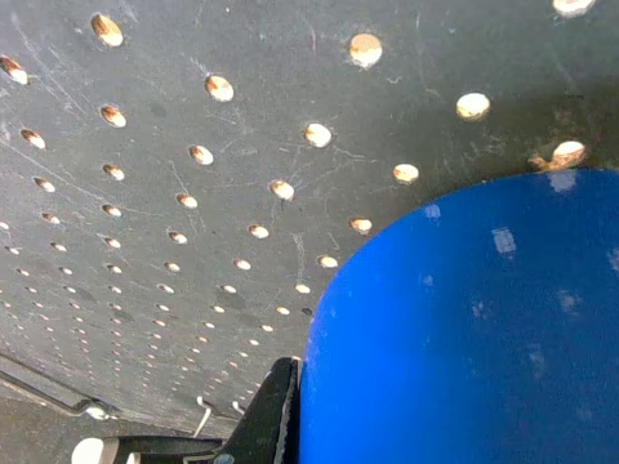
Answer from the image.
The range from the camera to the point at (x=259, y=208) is 10 centimeters.
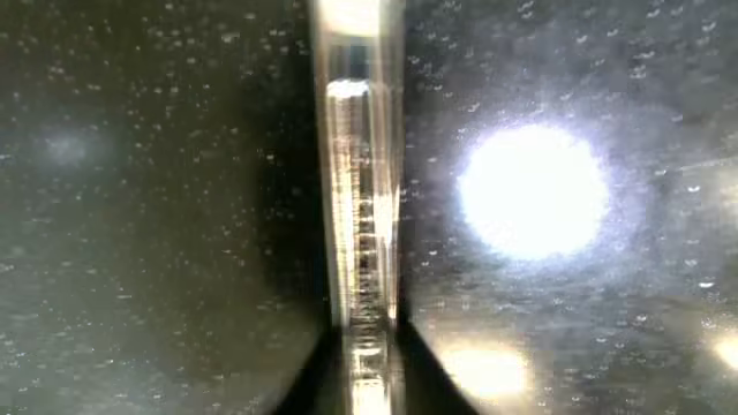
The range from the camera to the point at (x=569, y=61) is 8 centimeters.
